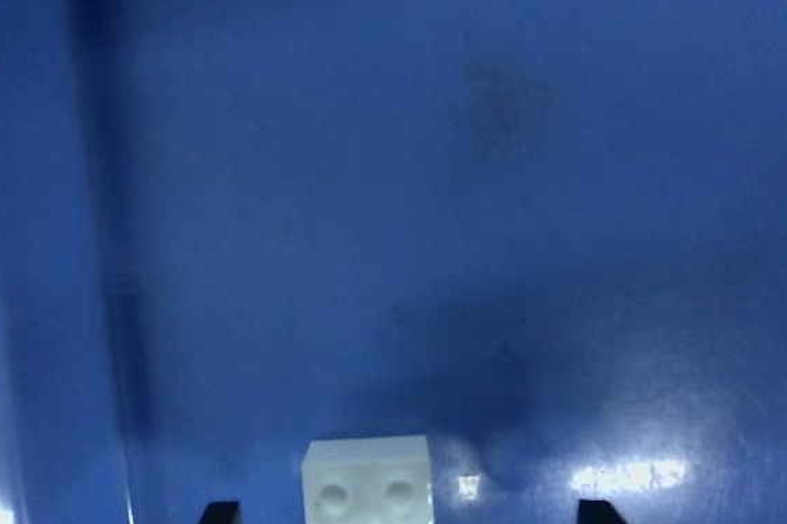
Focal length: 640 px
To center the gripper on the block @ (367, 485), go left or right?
Left
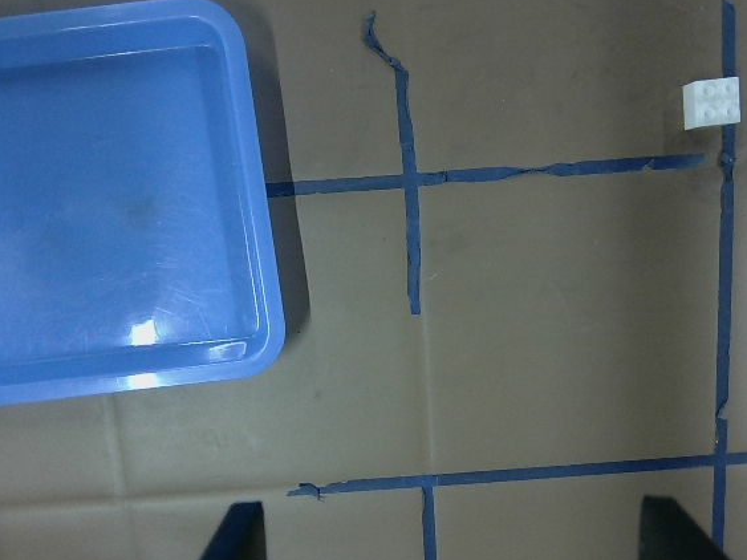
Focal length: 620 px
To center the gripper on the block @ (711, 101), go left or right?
Right
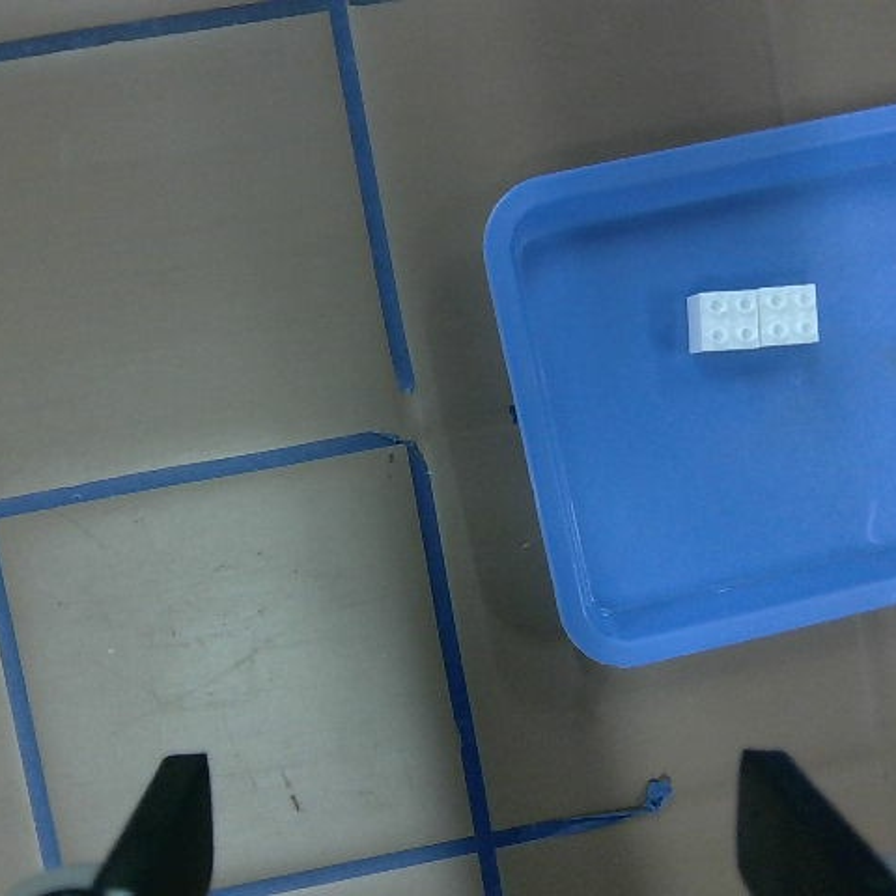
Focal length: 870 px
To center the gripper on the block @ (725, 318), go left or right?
Right
